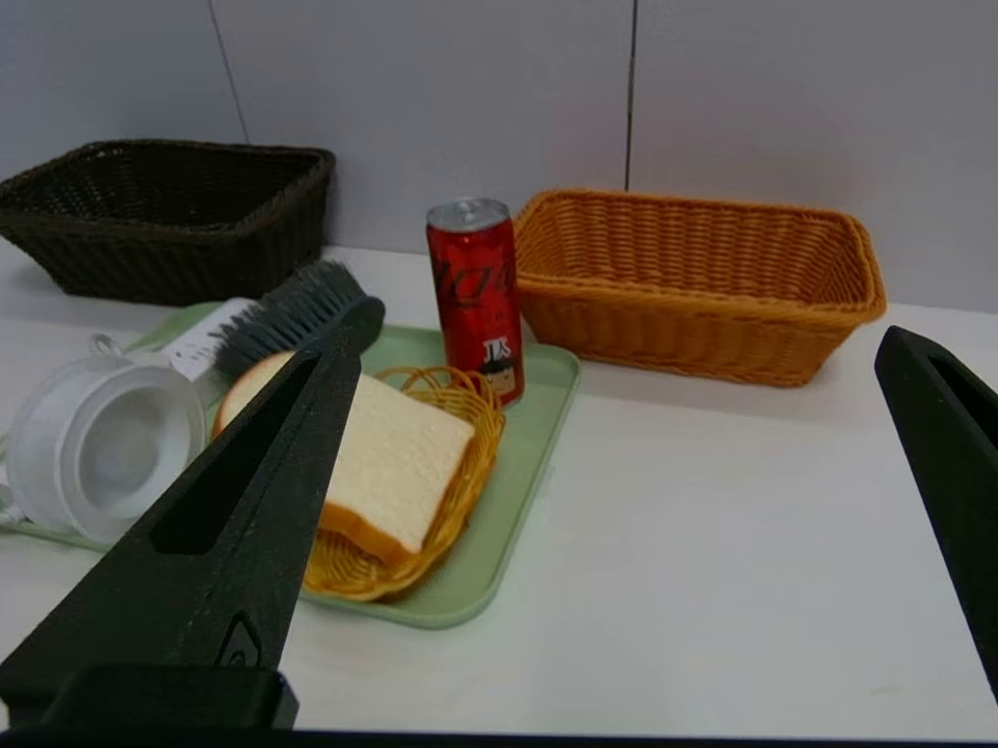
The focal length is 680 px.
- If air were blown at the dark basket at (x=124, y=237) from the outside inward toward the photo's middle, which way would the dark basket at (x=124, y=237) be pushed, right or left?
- right
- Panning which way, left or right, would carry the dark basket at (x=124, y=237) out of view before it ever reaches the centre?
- right
